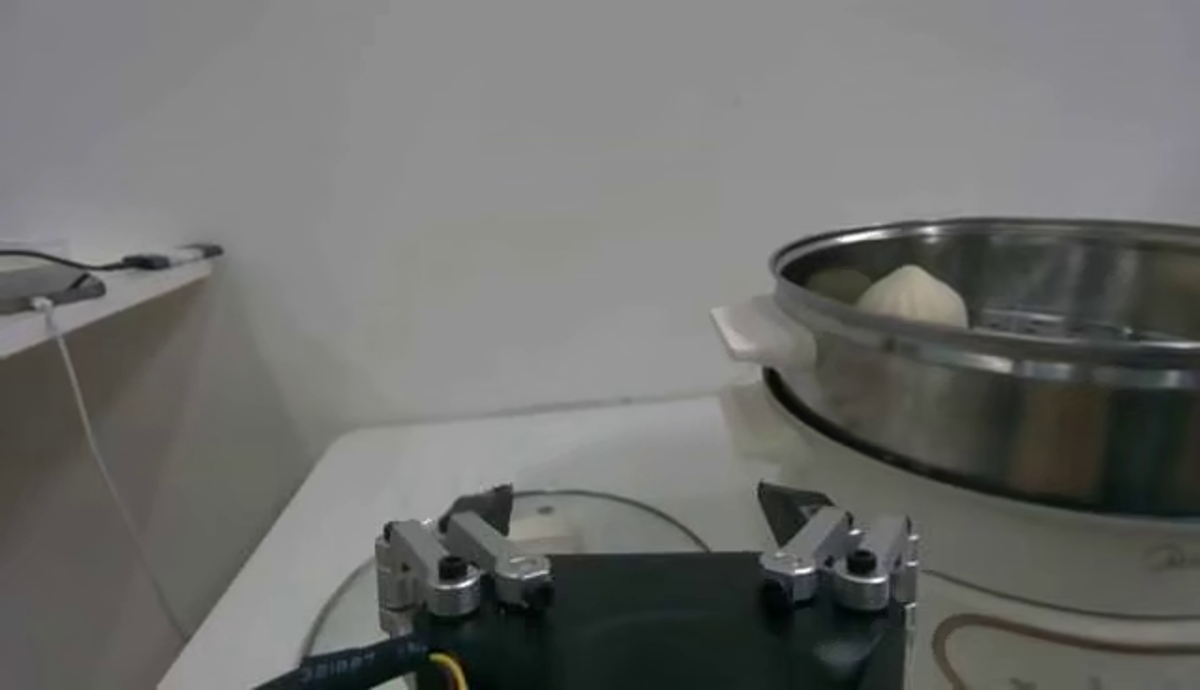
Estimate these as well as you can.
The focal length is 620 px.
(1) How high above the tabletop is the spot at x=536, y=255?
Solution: 0.180 metres
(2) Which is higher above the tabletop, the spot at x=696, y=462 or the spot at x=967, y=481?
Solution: the spot at x=967, y=481
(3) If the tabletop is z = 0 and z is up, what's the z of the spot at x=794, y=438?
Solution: 0.140 metres
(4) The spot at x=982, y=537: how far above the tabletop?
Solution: 0.123 metres
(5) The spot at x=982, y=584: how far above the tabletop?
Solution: 0.096 metres
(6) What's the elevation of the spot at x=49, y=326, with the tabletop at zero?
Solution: 0.204 metres
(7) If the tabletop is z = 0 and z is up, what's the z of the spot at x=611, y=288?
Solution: 0.136 metres
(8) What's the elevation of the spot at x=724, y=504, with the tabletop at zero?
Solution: 0.000 metres
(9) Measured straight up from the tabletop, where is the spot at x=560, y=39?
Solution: 0.388 metres
